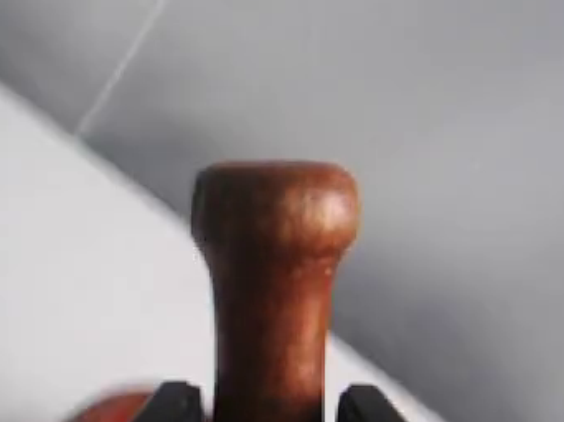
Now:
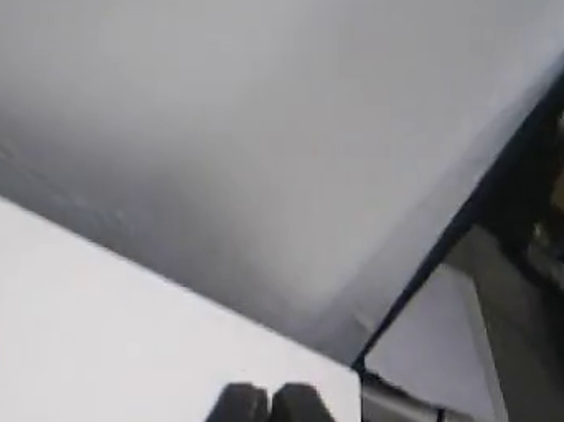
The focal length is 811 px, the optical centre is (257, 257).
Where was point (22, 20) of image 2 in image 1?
[339, 114]
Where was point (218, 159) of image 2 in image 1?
[508, 289]
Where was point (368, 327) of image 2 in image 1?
out of view
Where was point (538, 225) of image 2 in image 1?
out of view
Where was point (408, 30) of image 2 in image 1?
out of view
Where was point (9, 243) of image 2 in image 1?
hidden
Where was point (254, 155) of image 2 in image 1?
[552, 294]
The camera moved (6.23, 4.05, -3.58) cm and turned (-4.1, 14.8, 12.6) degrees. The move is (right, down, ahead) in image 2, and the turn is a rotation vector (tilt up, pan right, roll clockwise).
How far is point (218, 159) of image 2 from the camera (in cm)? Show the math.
Same point in image 1: (508, 289)
Lens distortion: small
Without the rotation = (508, 289) rotated by (4.1, -14.8, -12.6) degrees = (287, 200)
Shift in x = 287 − 218 = 69 px
Pixels from centre = 287 − 257 = 30 px
Depth = (focal length × move right − pixels from centre × move ahead) / shift = (811 × 6.23 − 30 × (-3.58)) / 69 = (5052.53 − (-107.4)) / 69 = 5159.93 / 69 = 74.8 cm
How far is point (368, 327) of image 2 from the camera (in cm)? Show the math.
Same point in image 1: out of view, so can't triangulate
Depth ≈ 87.0 cm
